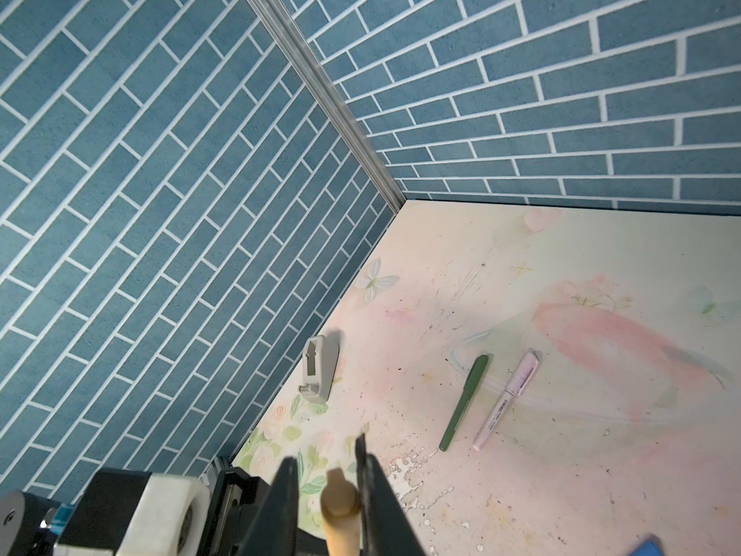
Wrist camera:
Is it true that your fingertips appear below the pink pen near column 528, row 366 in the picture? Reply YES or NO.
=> YES
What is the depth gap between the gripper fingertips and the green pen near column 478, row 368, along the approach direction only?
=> 11.6 in
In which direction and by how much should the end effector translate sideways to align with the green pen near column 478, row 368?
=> right: 8.9 in
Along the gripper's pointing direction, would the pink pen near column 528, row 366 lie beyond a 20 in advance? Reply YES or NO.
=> NO
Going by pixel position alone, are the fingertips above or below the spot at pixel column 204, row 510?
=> above
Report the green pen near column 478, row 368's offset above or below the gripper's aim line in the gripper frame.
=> down: 8.2 in
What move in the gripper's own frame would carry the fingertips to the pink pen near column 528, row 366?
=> right: 10.7 in; down: 7.1 in; forward: 10.4 in
